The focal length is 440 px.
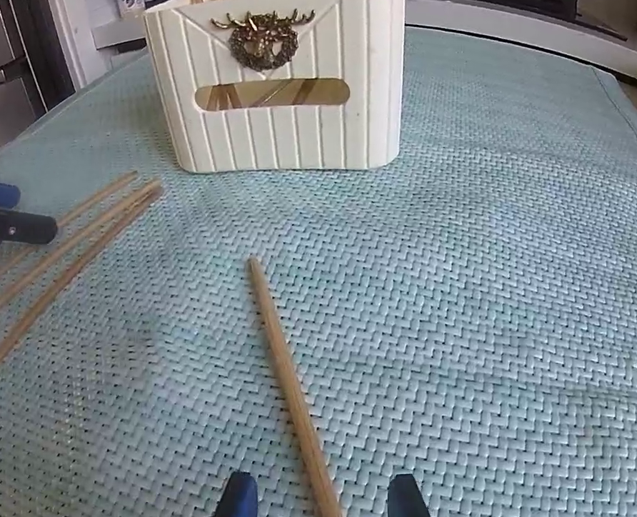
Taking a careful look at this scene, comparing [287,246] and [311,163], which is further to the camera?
[311,163]

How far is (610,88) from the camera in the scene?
0.49 meters

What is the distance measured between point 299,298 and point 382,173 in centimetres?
12.9

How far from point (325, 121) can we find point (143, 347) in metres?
0.17

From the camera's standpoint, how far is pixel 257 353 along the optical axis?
0.624ft

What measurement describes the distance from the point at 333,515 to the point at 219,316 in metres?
0.11

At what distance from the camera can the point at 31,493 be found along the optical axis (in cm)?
13.8

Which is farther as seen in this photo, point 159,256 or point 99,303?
point 159,256

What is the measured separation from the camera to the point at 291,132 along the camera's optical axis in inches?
11.09

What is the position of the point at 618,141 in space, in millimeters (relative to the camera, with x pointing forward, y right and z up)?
(365, 300, 142)

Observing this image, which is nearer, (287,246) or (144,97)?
(287,246)

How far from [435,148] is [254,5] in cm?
16.9

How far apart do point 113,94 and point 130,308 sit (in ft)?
1.39

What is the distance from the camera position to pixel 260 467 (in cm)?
14.9

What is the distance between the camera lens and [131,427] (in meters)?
0.16

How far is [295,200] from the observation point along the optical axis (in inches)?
10.67

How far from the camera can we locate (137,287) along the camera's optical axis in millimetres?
226

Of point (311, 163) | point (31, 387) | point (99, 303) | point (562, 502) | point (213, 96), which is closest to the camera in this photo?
point (562, 502)

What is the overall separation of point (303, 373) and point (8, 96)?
109.8cm

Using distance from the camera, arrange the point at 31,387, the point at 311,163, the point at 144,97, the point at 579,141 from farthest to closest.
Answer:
the point at 144,97, the point at 579,141, the point at 311,163, the point at 31,387

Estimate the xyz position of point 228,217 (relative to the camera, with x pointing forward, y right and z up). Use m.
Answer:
(0.258, -0.053, 0.026)

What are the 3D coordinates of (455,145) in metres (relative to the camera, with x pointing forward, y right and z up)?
(0.325, 0.105, 0.092)

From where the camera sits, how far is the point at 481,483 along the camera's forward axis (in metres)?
0.14
